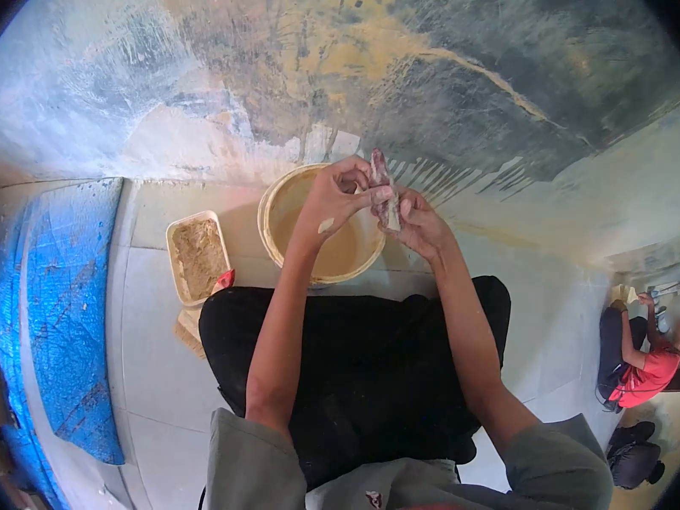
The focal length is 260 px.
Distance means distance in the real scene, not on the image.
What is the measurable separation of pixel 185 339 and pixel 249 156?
1.245 ft

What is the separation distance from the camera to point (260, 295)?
0.376 m

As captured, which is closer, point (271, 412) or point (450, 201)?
point (271, 412)

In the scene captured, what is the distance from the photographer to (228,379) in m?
0.348

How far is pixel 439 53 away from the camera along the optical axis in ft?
0.657

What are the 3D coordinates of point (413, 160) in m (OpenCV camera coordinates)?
(0.126, -0.161, 0.413)

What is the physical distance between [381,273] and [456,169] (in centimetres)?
27.8

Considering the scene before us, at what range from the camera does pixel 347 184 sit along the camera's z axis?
0.344m

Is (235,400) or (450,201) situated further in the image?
(450,201)

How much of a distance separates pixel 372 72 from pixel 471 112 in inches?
5.55

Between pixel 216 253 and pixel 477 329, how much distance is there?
0.487 metres

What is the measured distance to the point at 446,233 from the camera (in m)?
0.352

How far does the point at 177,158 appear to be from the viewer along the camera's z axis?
16.78 inches

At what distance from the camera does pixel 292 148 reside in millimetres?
407

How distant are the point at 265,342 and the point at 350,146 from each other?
0.317 meters

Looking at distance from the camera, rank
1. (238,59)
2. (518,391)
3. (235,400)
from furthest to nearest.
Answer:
1. (518,391)
2. (235,400)
3. (238,59)

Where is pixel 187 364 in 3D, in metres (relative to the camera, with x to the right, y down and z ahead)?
(-0.312, 0.223, 0.437)

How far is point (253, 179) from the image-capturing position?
1.677ft

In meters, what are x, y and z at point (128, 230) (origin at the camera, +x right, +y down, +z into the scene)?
(-0.501, -0.062, 0.470)

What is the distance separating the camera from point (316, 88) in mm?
276

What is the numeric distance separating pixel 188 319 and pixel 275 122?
0.387m

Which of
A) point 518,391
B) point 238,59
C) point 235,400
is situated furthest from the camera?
point 518,391
